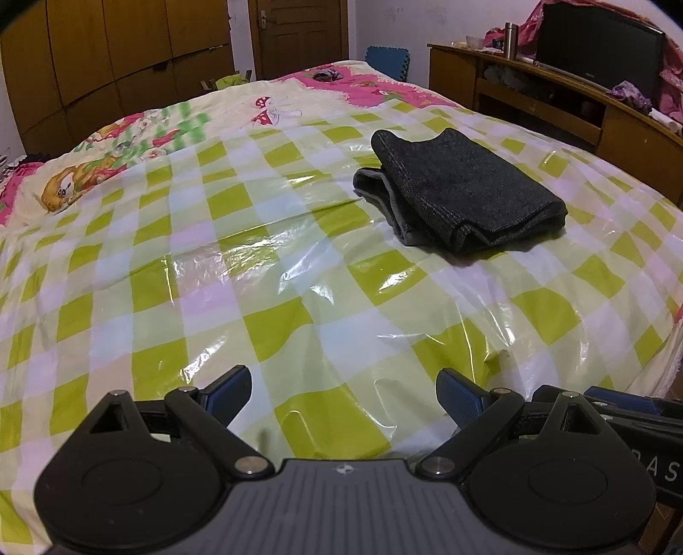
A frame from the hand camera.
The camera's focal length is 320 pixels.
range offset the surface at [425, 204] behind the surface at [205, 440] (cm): 21.9
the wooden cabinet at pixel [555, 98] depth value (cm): 82.2
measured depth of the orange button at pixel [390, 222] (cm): No orange button in view
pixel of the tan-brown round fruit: Tan-brown round fruit not visible
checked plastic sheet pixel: [265, 273]
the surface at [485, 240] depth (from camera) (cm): 28.2
